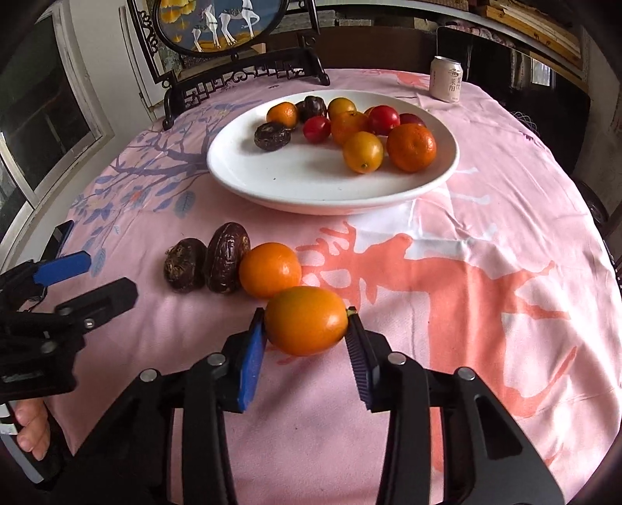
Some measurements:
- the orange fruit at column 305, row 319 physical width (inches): 1.5
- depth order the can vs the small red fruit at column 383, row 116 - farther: can
